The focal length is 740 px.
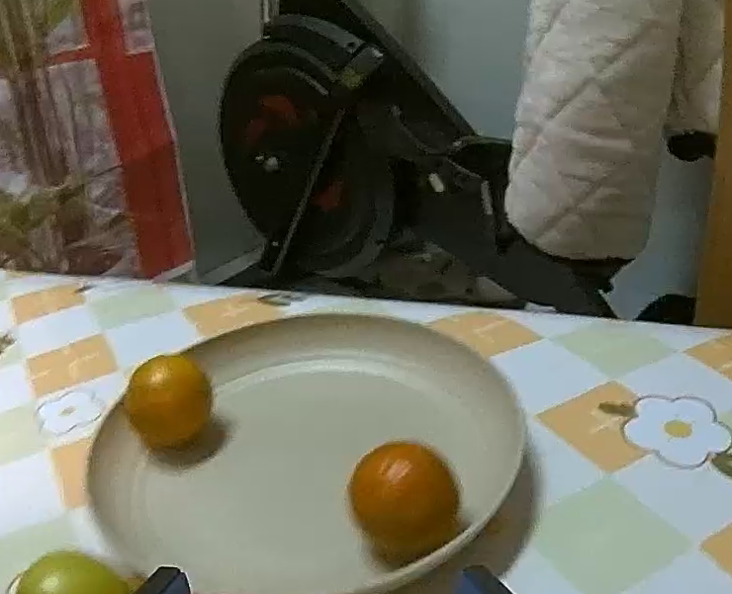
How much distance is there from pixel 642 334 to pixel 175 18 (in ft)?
4.279

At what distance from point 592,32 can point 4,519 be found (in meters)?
0.633

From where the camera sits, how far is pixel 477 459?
31.4 cm

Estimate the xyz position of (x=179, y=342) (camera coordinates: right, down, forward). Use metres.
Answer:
(-0.116, 0.027, 0.450)

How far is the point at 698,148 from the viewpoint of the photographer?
2.329ft

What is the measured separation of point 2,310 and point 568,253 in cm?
56.0

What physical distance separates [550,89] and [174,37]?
3.216 feet

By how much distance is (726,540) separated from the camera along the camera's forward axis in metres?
0.270

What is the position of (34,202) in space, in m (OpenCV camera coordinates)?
(-0.491, -0.154, 1.022)

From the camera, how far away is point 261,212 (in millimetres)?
1490

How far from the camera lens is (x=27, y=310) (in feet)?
1.672

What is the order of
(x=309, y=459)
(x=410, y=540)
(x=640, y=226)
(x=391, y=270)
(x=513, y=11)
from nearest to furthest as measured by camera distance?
1. (x=410, y=540)
2. (x=309, y=459)
3. (x=640, y=226)
4. (x=513, y=11)
5. (x=391, y=270)

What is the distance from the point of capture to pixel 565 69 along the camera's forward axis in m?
0.693

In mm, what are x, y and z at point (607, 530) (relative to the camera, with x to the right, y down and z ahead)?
(102, 94, 284)

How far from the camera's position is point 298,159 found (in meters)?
1.332

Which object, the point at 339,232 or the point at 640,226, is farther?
the point at 339,232

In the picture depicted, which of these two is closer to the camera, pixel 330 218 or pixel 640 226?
pixel 640 226

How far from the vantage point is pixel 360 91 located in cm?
117.2

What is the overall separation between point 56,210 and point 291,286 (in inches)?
22.75

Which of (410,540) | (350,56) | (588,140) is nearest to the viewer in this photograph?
(410,540)

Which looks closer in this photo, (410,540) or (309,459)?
(410,540)

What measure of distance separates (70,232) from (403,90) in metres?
0.560

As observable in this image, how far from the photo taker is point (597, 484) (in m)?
0.308
